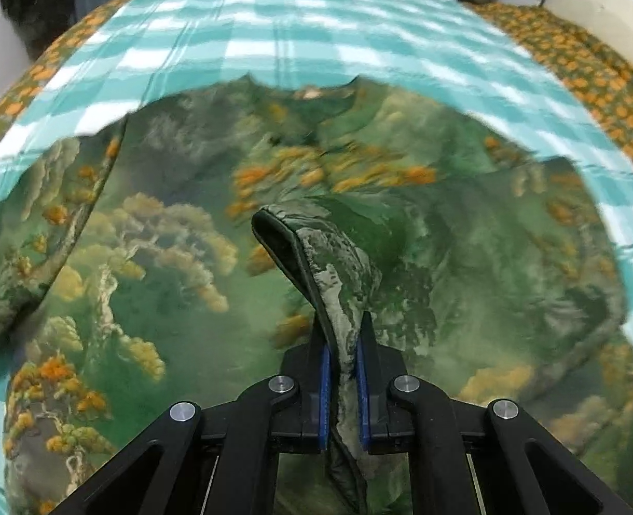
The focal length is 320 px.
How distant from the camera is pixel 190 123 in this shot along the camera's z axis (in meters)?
0.253

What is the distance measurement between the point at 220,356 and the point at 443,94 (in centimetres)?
47.2

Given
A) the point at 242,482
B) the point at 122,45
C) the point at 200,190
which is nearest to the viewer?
the point at 242,482

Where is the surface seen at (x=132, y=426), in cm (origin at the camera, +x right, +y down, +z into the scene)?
(-10.1, 9.2, 13.4)

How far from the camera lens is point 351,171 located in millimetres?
249

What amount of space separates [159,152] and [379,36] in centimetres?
51.5

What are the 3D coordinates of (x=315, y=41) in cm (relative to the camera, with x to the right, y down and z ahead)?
(-0.9, -37.0, 45.9)

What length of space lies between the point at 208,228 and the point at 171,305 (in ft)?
0.191

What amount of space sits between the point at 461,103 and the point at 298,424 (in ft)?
1.626

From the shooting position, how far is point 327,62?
0.414 m

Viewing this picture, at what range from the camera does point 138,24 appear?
47.5cm

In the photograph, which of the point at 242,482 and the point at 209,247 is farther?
the point at 209,247

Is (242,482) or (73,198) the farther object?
(73,198)

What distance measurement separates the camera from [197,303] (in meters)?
0.181

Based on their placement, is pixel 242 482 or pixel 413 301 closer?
pixel 242 482

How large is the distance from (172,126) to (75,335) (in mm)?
191

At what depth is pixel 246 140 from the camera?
254 mm

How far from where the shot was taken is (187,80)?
0.355m

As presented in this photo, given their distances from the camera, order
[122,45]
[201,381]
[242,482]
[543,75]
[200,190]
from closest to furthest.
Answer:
[242,482] → [201,381] → [200,190] → [122,45] → [543,75]

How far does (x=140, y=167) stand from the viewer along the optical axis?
0.219 metres

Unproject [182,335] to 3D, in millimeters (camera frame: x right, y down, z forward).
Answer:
(-78, 46, 170)

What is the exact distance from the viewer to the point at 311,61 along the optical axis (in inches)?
16.19

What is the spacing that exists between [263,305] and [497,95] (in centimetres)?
56.0
